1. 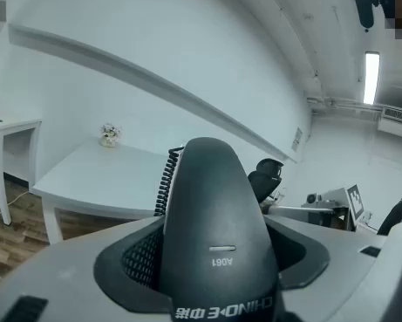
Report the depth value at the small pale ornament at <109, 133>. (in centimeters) 87.6 cm
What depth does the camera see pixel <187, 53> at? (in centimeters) 101.3 cm
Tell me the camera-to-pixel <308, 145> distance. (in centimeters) 282.4 cm
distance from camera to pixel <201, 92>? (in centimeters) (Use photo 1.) 121.9 cm
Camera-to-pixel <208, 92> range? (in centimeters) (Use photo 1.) 124.8 cm
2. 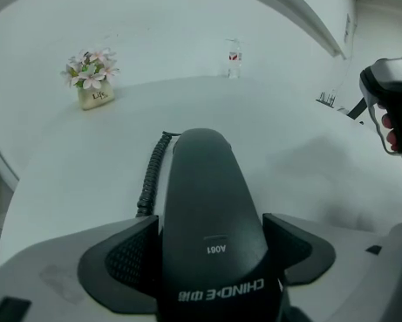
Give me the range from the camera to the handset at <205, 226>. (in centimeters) 7.9 cm
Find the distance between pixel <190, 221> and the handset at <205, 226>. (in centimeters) 1.0 cm
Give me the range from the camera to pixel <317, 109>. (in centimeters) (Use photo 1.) 250.3 cm
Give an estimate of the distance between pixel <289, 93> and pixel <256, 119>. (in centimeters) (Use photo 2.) 39.3 cm
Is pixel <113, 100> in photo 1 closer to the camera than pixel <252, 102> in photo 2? no
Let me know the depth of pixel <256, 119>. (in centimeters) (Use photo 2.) 26.6 cm
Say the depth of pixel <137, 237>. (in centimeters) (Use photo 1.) 7.1 cm
